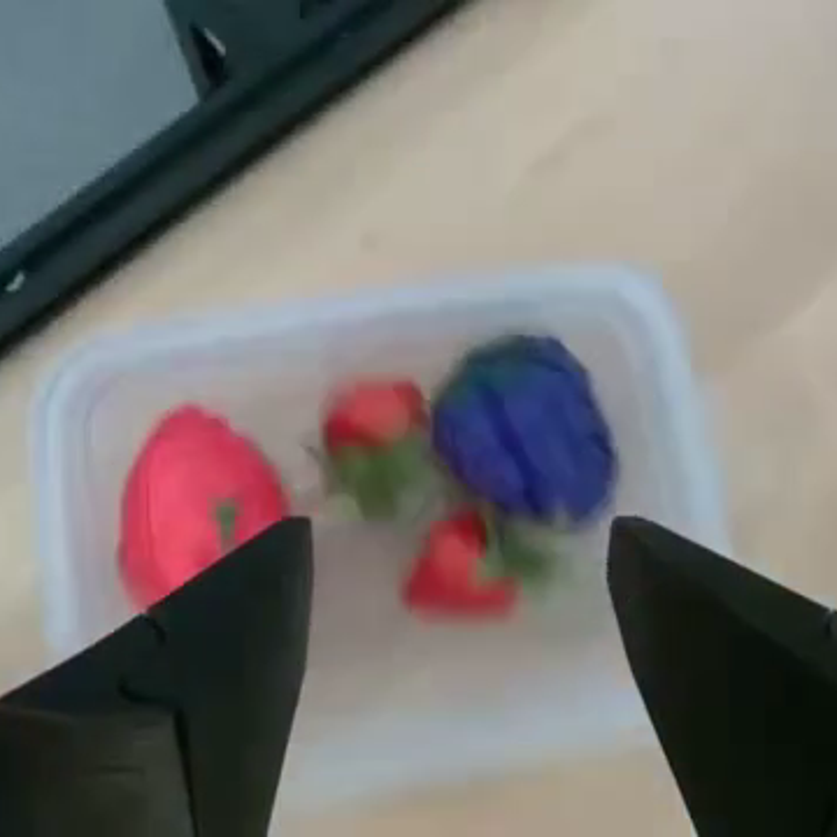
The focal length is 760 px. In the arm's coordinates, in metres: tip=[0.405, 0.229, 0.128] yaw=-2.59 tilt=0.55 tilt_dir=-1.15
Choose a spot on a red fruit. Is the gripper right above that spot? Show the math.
Red fruit: pixel (452, 589)
Going straight down, the gripper lands at: (400, 565)
Gap right in the image ~ 0.012 m
Gap up in the image ~ -0.006 m
Image right, in the arm's axes = (cos(yaw), sin(yaw)) = (cos(-2.59), sin(-2.59)) = (-0.852, -0.524)
Image up, in the arm's axes = (-sin(yaw), cos(yaw)) = (0.524, -0.852)
Move = gap right * image right + gap up * image up = 0.012 * (-0.852, -0.524) + (-0.006) * (0.524, -0.852) = (-0.013, -0.001) m
Goal = tip + move = (0.405, 0.229) + (-0.013, -0.001) = (0.392, 0.228) m
Distance to move = sqrt((-0.013)**2 + (-0.001)**2) = 0.013 m
Lined up (within 0.02 m)? 0.013 < 0.02, so yes
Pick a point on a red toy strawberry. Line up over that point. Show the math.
Red toy strawberry: pixel (375, 428)
Going straight down, the gripper lands at: (400, 565)
Gap right in the image ~ -0.010 m
Gap up in the image ~ 0.038 m
Image right, in the arm's axes = (cos(yaw), sin(yaw)) = (cos(-2.59), sin(-2.59)) = (-0.852, -0.524)
Image up, in the arm's axes = (-sin(yaw), cos(yaw)) = (0.524, -0.852)
Move = gap right * image right + gap up * image up = -0.010 * (-0.852, -0.524) + 0.038 * (0.524, -0.852) = (0.028, -0.027) m
Goal = tip + move = (0.405, 0.229) + (0.028, -0.027) = (0.433, 0.202) m
Distance to move = sqrt(0.028**2 + (-0.027)**2) = 0.039 m
Lined up before moving (within 0.02 m)? 0.039 >= 0.02, so no
